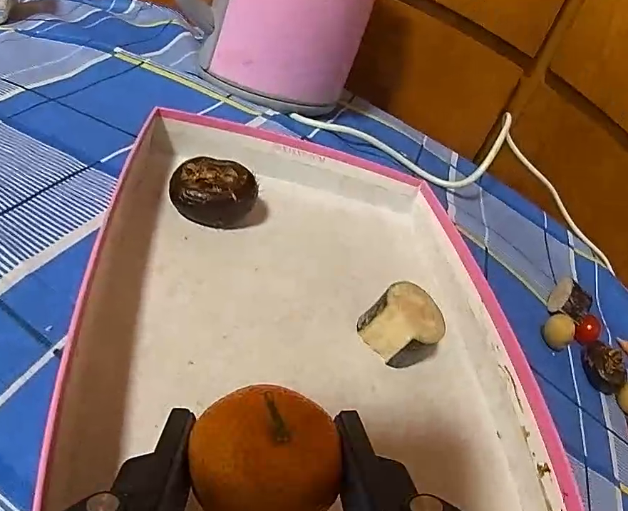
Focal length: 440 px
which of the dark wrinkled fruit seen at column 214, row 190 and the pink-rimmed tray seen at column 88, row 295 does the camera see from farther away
The dark wrinkled fruit is the farther one.
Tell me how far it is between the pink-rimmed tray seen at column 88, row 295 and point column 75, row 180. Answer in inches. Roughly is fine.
4 in
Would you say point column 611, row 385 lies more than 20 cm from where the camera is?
yes
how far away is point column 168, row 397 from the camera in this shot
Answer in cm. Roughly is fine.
Roughly 13 cm.
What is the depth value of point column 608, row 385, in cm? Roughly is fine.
Somewhere near 26 cm.
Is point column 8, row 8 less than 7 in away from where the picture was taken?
no
